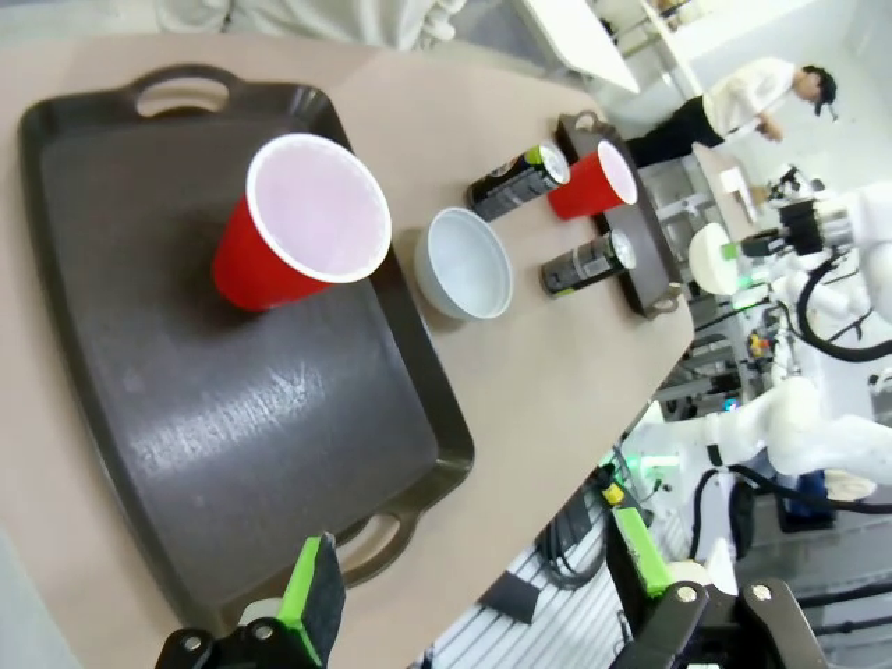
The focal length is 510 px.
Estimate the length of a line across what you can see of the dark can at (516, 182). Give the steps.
Real size ≈ 4.7 cm
Edge pixels: (507, 163), (526, 201)
Size in the image = √((526 − 507)² + (201 − 163)²) = 42 px
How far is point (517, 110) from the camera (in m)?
0.787
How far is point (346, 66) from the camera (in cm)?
50.8
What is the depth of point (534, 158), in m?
0.518
